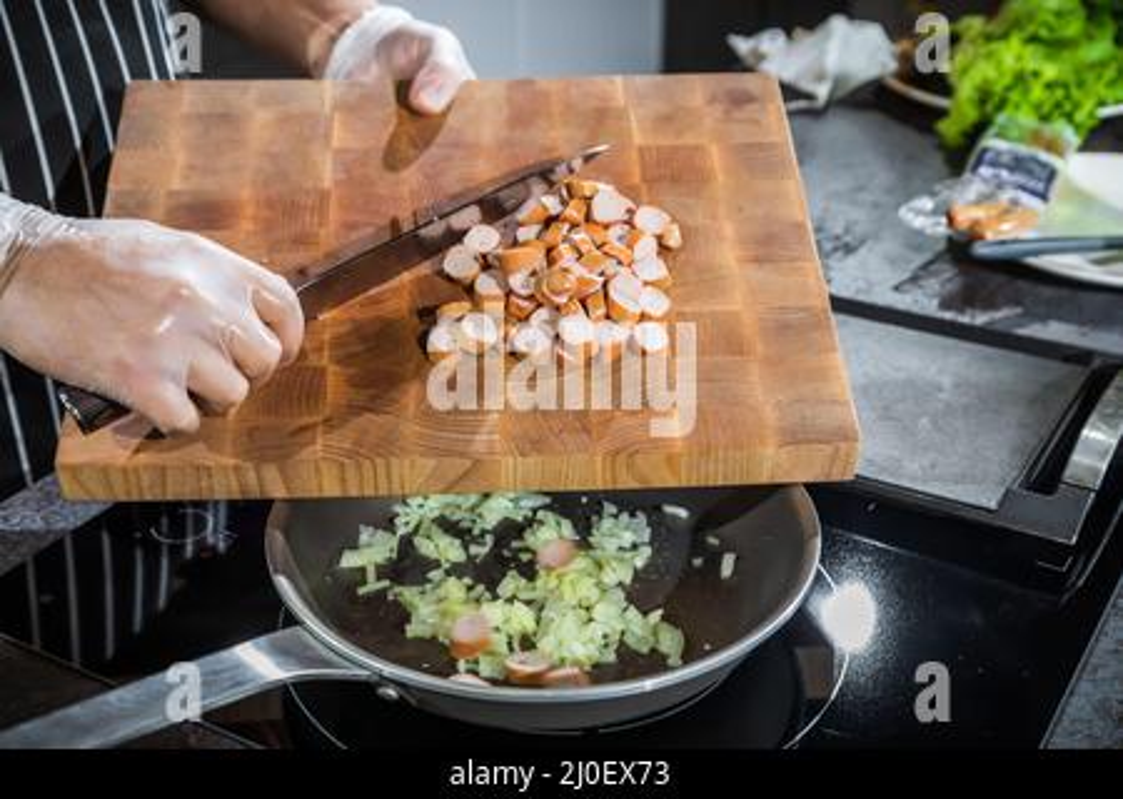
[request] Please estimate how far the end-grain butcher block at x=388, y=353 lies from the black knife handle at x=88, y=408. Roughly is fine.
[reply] ~0.15 m
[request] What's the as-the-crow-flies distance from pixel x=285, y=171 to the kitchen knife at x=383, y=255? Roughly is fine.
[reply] ~0.11 m
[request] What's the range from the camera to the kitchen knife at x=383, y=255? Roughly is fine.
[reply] ~1.09 m
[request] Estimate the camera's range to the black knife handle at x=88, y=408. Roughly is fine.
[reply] ~1.01 m
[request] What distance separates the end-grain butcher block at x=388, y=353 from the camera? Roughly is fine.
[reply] ~1.07 m
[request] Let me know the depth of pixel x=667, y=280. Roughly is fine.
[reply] ~1.10 m
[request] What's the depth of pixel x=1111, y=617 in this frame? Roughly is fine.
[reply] ~1.08 m
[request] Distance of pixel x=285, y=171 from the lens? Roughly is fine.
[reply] ~1.17 m
